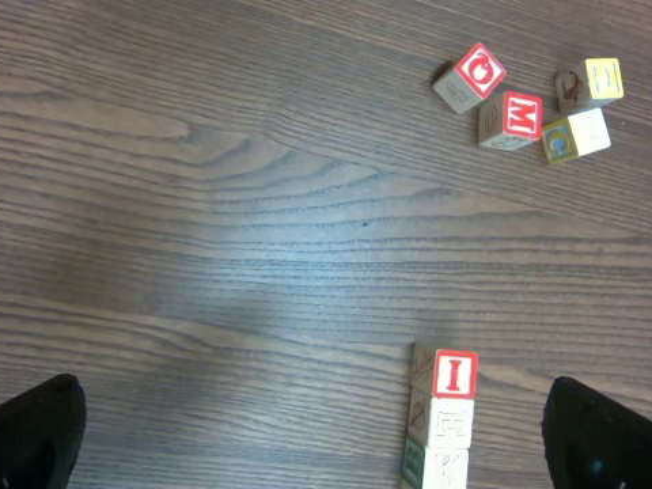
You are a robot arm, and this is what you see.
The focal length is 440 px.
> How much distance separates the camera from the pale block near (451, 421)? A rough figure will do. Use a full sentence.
The pale block near (451, 421) lies at roughly 279 millimeters from the camera.
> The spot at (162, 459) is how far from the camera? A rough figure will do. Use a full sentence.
From the look of it, the spot at (162, 459) is 259 millimeters from the camera.
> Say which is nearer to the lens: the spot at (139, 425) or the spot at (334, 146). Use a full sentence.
When the spot at (139, 425) and the spot at (334, 146) are compared by distance to the camera, the closer is the spot at (139, 425).
